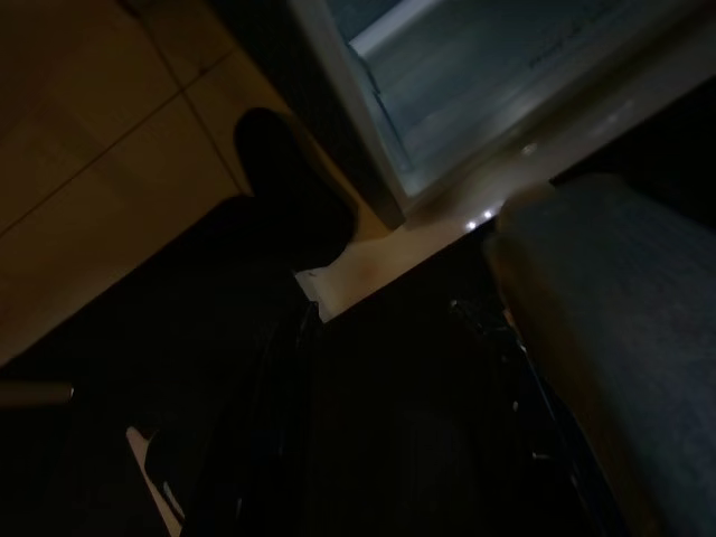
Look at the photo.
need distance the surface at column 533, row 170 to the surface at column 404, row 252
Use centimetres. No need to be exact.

18 centimetres

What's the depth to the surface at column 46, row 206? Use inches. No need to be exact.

27 inches

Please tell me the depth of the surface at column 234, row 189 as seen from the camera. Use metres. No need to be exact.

0.60 metres

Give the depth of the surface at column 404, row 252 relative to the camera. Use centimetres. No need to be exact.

55 centimetres

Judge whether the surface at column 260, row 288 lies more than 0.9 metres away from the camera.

no

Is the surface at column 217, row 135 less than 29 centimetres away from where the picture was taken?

no

